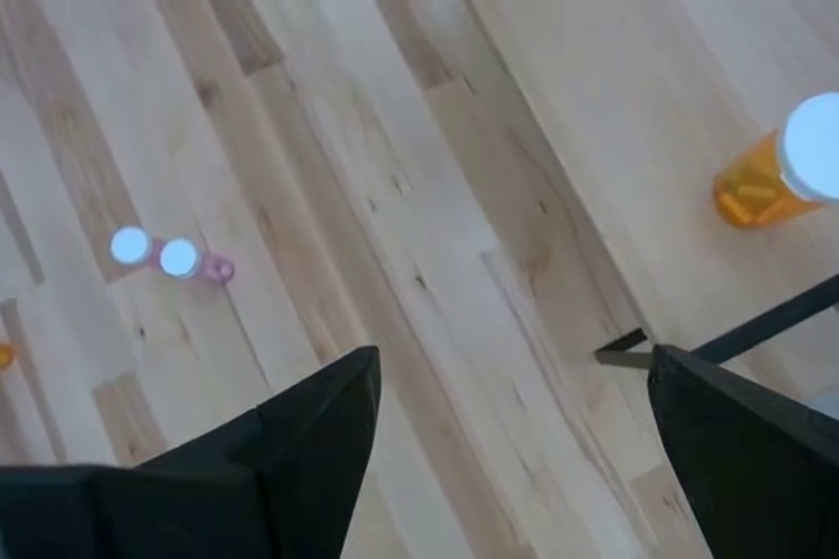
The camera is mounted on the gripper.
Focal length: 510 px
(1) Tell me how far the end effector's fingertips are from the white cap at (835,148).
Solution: 18.0 centimeters
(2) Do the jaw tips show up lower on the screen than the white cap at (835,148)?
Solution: yes
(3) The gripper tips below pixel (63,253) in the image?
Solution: yes
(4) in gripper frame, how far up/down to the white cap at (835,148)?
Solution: 3.5 centimeters up
